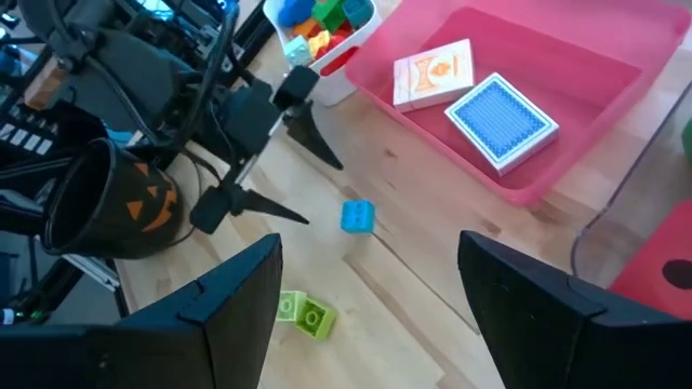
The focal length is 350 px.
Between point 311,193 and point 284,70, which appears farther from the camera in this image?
point 284,70

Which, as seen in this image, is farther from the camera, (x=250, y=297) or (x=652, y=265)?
(x=652, y=265)

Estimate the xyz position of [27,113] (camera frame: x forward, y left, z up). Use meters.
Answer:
(1.389, 1.261, 0.308)

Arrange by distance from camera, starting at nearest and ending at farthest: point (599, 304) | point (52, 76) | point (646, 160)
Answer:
1. point (599, 304)
2. point (646, 160)
3. point (52, 76)

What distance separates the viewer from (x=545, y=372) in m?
0.069

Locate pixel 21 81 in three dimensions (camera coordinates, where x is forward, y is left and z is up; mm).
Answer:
(1370, 1267, 431)

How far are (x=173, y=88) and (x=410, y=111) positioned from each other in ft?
0.879

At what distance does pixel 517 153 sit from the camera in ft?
1.064

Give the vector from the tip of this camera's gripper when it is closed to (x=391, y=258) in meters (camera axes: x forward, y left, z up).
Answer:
(0.263, -0.040, -0.052)

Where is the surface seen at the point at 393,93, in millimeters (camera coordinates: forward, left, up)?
(446, -61, 124)

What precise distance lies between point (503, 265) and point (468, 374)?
0.269 m

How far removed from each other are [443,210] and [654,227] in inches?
6.58

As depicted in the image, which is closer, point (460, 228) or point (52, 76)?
point (460, 228)

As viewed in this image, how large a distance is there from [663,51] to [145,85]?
41.1 cm

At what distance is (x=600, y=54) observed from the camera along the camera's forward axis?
1.110 feet

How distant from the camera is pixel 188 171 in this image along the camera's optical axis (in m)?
0.614

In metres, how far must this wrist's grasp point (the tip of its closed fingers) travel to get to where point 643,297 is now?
0.195

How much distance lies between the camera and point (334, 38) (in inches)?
17.24

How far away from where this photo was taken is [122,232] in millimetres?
484

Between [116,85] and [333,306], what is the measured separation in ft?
0.937

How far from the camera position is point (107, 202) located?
0.452m

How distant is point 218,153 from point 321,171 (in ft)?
0.529

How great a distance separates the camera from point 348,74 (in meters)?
0.419

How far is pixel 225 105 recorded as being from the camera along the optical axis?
0.297m

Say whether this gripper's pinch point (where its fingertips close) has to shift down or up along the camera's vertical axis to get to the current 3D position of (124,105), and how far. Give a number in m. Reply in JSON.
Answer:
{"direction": "up", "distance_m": 0.077}

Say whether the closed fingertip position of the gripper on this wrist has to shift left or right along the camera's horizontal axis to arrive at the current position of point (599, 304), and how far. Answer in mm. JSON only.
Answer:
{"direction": "right", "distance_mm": 35}

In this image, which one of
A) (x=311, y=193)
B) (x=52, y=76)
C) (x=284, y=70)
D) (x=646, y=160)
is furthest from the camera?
(x=52, y=76)
